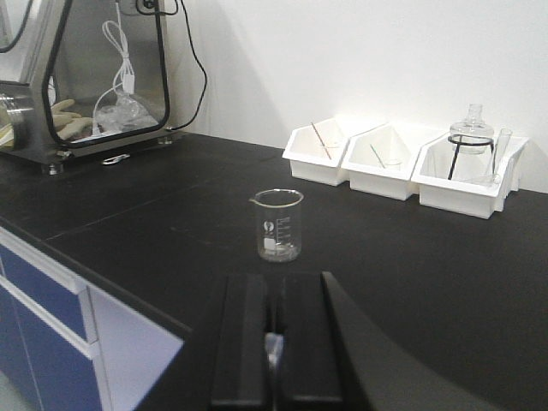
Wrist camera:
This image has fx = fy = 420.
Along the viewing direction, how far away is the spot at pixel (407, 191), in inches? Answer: Approximately 34.9 in.
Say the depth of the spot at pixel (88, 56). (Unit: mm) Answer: Approximately 1211 mm.
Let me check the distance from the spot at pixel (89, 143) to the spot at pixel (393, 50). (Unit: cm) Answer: Best guess: 85.0 cm.
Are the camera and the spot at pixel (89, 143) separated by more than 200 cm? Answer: No
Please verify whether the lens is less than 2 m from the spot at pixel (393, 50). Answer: Yes
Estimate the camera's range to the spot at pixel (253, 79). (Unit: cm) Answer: I'd estimate 133.0 cm.
